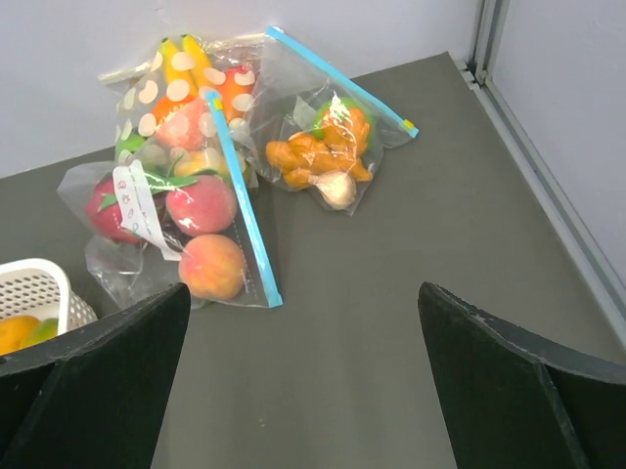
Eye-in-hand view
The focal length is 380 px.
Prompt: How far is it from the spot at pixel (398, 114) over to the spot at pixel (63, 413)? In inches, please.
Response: 21.3in

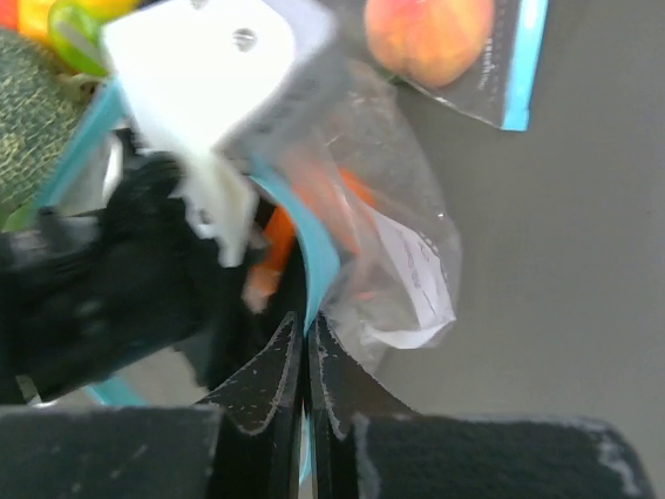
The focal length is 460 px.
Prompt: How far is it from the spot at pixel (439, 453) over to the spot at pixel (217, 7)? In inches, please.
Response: 4.4in

